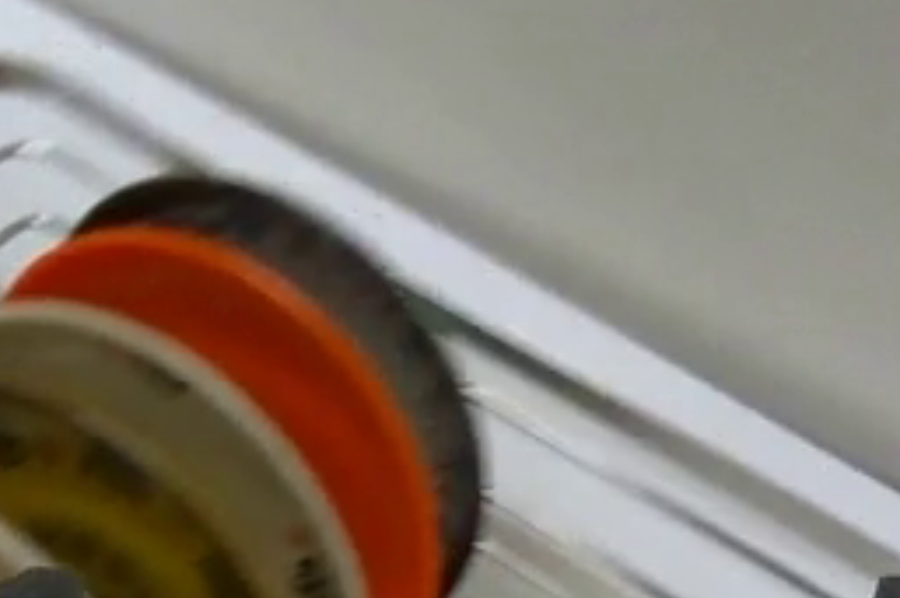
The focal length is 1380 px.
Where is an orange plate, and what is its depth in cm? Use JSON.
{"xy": [194, 288], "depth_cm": 34.5}
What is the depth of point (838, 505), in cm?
55.5
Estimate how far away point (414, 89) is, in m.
0.550
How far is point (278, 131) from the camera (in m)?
0.606
